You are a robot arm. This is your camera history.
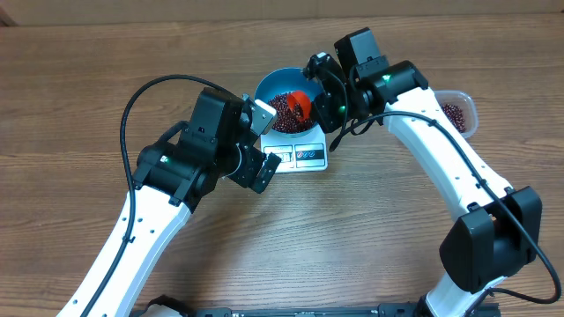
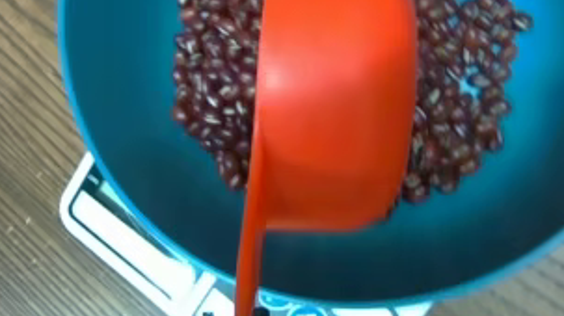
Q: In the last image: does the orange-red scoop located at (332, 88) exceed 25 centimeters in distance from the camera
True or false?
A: false
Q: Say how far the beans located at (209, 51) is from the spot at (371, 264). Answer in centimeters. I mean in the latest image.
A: roughly 9.3 centimeters
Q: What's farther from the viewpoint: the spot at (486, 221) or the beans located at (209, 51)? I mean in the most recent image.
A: It would be the beans located at (209, 51).
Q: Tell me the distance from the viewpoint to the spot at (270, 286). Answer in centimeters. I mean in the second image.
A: Its depth is about 16.1 centimeters.
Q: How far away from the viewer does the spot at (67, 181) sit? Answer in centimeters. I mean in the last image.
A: It's 28.5 centimeters away.
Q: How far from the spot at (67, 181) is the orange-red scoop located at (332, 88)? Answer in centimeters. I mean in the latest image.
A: My estimate is 20.2 centimeters.
